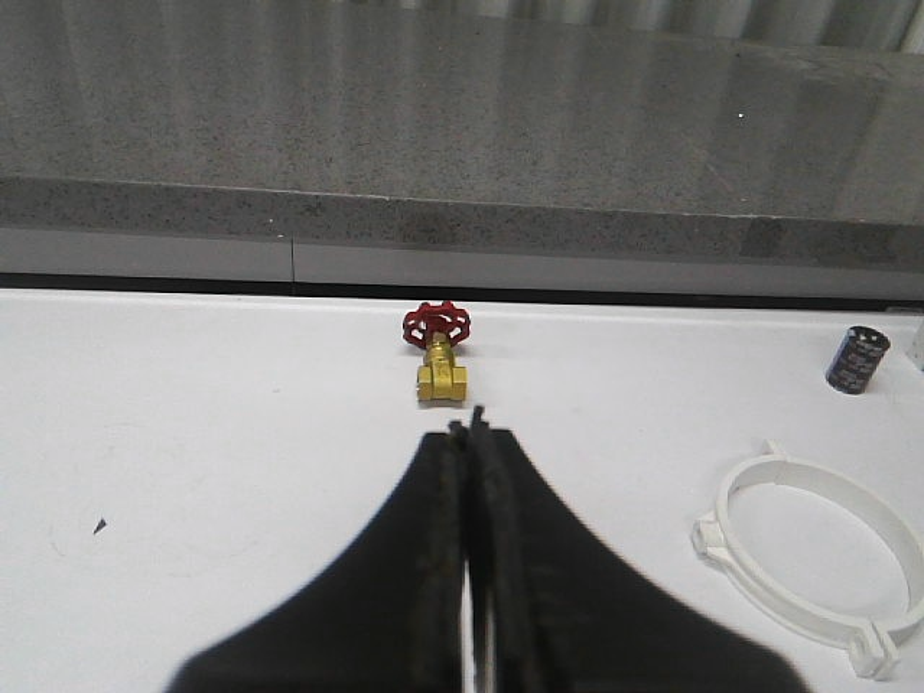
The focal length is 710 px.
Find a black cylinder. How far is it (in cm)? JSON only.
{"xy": [864, 345], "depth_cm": 53.0}
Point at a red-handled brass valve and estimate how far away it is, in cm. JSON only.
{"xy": [435, 328], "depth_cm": 53.2}
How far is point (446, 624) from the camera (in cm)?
6.8
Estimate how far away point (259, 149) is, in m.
0.594
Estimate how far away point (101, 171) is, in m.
0.529
